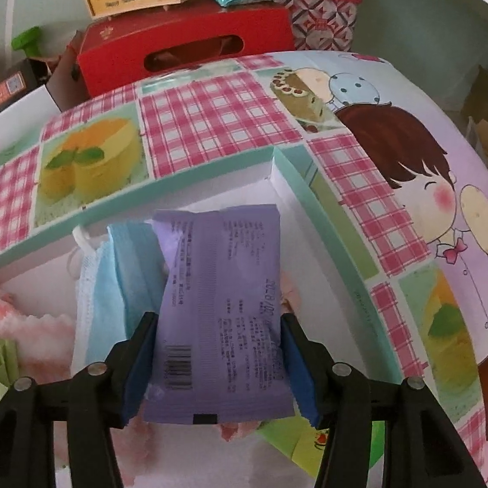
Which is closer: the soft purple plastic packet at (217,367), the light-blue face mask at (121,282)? The soft purple plastic packet, I think.
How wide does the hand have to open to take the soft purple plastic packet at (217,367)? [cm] About 4.9 cm.
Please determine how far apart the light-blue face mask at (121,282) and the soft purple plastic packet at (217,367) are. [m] Around 0.058 m, point to point.
